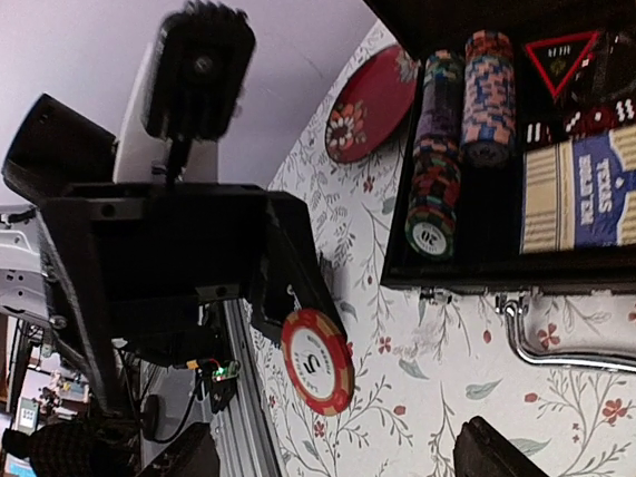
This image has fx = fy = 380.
<question>What distance separates the point at (618, 28) from the camera, in centimetres? Answer in a sentence.</question>
<answer>Its depth is about 16.5 cm.</answer>
<question>Relative to the camera, is the point at (211, 360) nearer than the point at (603, 133)? Write 1 for yes and 0 for no.</question>
<answer>0</answer>
<question>camera to the point at (188, 163) longer than camera to the point at (115, 38)? Write 1 for yes and 0 for no.</question>
<answer>0</answer>
<question>How far from the camera would you say the point at (615, 162) is, in centimetres? Answer in a sentence.</question>
<answer>That's 15.0 cm.</answer>
